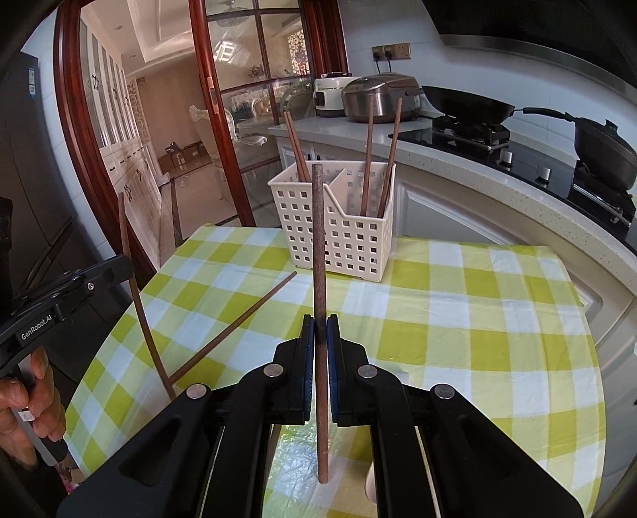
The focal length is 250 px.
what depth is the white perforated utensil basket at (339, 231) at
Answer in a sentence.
From where the picture was taken, the white perforated utensil basket at (339, 231) is about 30.7 cm away.
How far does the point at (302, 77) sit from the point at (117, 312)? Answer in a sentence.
The point at (302, 77) lies at a distance from the point at (117, 312) of about 185.6 cm.
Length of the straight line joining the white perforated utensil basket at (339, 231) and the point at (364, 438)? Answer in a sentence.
distance from the white perforated utensil basket at (339, 231) to the point at (364, 438) is roughly 23.8 cm
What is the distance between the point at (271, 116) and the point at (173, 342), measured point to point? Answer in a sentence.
The point at (271, 116) and the point at (173, 342) are 137.4 cm apart.
